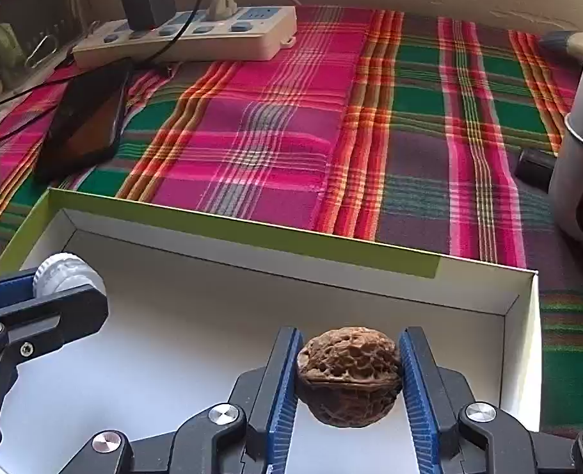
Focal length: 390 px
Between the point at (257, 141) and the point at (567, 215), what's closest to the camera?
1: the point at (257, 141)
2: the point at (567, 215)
2: the point at (567, 215)
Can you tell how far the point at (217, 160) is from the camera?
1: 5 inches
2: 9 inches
2: 9 inches
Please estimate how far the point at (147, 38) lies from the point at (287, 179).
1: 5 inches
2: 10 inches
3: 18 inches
2: 10 inches
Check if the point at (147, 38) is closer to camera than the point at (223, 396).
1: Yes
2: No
2: No
